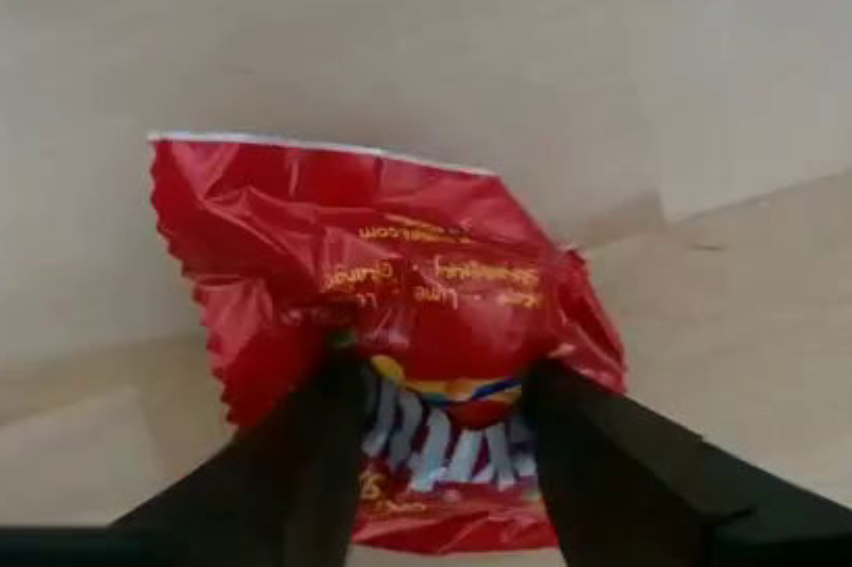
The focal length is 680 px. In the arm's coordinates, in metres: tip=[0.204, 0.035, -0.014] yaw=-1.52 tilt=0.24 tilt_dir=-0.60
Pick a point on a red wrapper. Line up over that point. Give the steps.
Red wrapper: pixel (368, 248)
Spot straight below the gripper: (440, 392)
Gap right in the picture ≈ -0.014 m
Gap up in the picture ≈ 0.026 m
Picture right, in the arm's axes = (cos(yaw), sin(yaw)) = (cos(-1.52), sin(-1.52)) = (0.051, -0.999)
Picture up, in the arm's axes = (-sin(yaw), cos(yaw)) = (0.999, 0.051)
Move = gap right * picture right + gap up * picture up = -0.014 * (0.051, -0.999) + 0.026 * (0.999, 0.051) = (0.025, 0.015) m
Target = tip + move = (0.204, 0.035) + (0.025, 0.015) = (0.229, 0.050) m
Length of the move = sqrt(0.025^2 + 0.015^2) = 0.029 m
Lined up already (within 0.02 m)? 0.029 >= 0.02, so no
